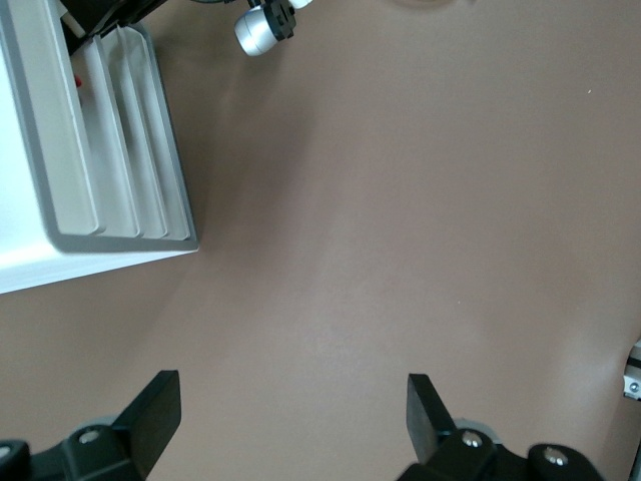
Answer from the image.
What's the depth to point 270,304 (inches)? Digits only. 18.9
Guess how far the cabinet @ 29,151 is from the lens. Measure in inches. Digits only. 7.1
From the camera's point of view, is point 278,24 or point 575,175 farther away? point 575,175
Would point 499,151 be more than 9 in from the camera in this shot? Yep.
